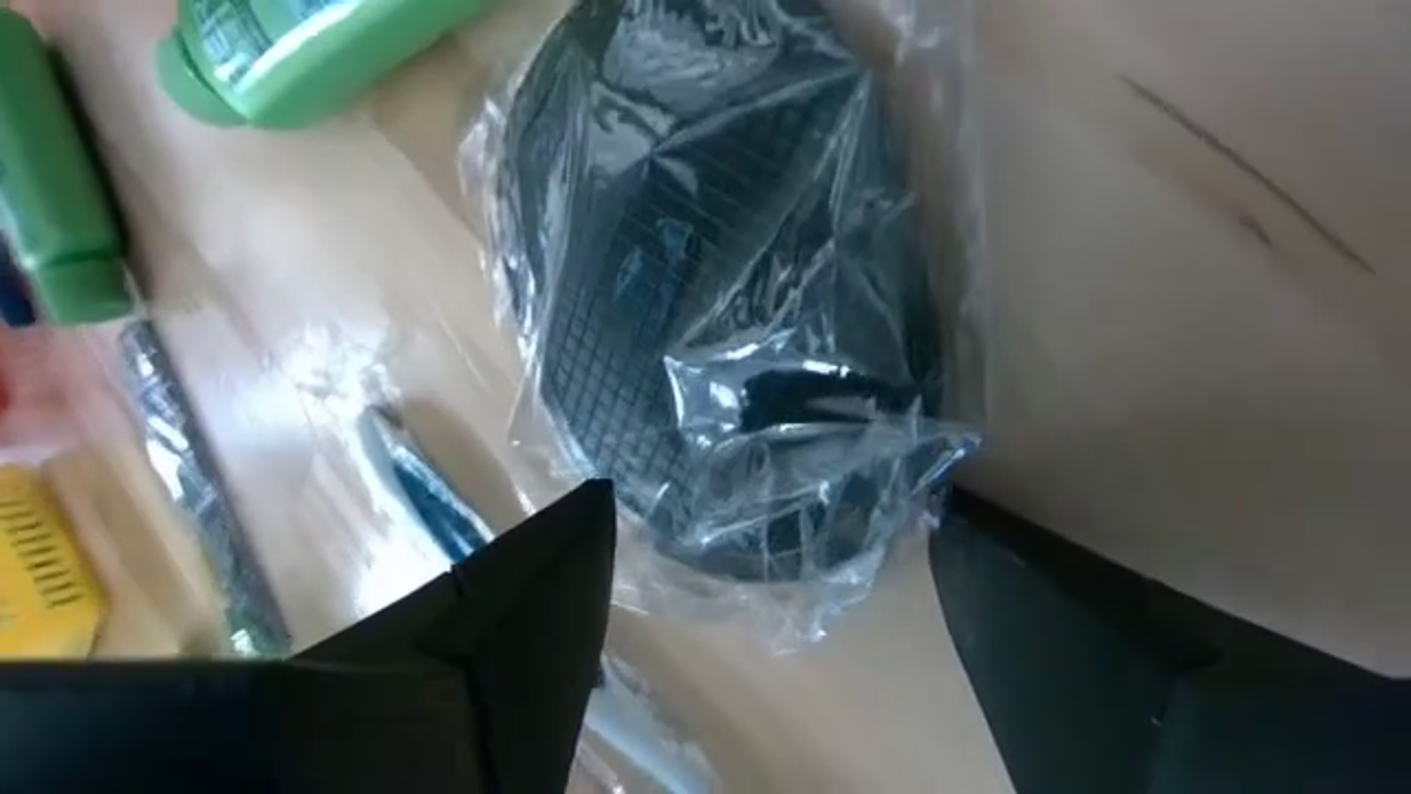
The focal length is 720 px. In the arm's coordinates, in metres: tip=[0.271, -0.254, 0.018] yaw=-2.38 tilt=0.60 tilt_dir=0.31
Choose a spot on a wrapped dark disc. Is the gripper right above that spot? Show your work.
Wrapped dark disc: pixel (706, 309)
Spot straight below the gripper: (776, 527)
Gap right in the picture ≈ -0.009 m
Gap up in the picture ≈ 0.034 m
Picture right, in the arm's axes = (cos(yaw), sin(yaw)) = (cos(-2.38), sin(-2.38)) = (-0.724, -0.690)
Picture up, in the arm's axes = (-sin(yaw), cos(yaw)) = (0.690, -0.724)
Move = gap right × picture right + gap up × picture up = -0.009 × (-0.724, -0.690) + 0.034 × (0.690, -0.724) = (0.030, -0.018) m
Target = tip + move = (0.271, -0.254) + (0.030, -0.018) = (0.301, -0.272) m
Length of the move = √(0.030² + (-0.018)²) = 0.035 m
Lined up (within 0.02 m)? 0.035 ≥ 0.02, so no
